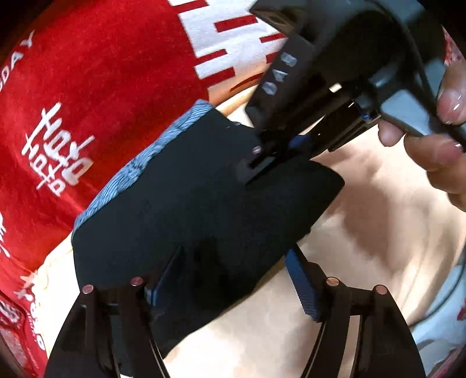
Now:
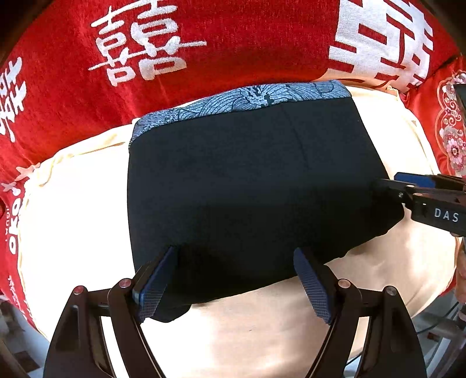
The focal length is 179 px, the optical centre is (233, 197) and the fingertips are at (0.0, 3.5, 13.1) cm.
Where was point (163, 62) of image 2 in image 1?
[76, 167]
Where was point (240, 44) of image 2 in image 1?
[118, 122]
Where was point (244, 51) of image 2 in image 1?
[123, 125]
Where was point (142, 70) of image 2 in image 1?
[67, 178]
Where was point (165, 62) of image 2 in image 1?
[77, 166]
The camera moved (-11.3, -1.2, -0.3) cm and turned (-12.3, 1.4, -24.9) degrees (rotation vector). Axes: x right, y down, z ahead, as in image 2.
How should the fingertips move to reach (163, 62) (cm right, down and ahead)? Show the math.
Match in image 1: (76, 167)
Lens distortion: too large to triangulate
Estimated depth ~ 17.8 cm
Right of the camera ~ -9.5 cm
Down from the camera ~ -18.3 cm
Offset = (right, down, depth) - fingertips = (-9.5, -18.3, 17.8) - (0.0, 3.5, 13.1) = (-9.5, -21.8, 4.7) cm
Between the fingers? no
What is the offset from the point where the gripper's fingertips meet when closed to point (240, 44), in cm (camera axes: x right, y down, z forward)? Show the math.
Match in image 1: (118, 122)
Lens distortion: too large to triangulate
Estimated depth ~ 17.0 cm
Right of the camera ~ 1.0 cm
Down from the camera ~ -20.0 cm
Offset = (right, down, depth) - fingertips = (1.0, -20.0, 17.0) - (0.0, 3.5, 13.1) = (1.0, -23.5, 3.9) cm
Between the fingers? no
